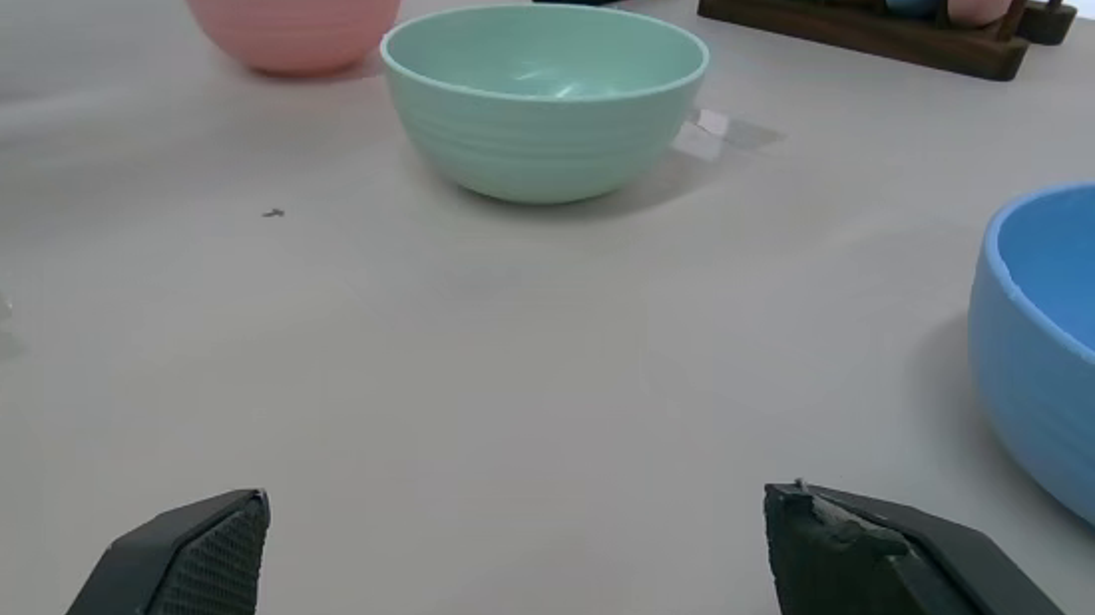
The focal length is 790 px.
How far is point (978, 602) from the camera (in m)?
0.065
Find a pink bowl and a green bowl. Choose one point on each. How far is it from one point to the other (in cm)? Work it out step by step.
Pink bowl: at (287, 10), depth ≈ 39.2 cm
Green bowl: at (606, 78), depth ≈ 35.9 cm
Gap across the image ≈ 16.1 cm
Depth gap = 39.2 - 35.9 = 3.3 cm
Distance = √(gap across the image² + depth gap²) = √(16.1² + 3.3²) = 16.4 cm
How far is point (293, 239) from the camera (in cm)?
30.4
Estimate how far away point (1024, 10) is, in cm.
45.9
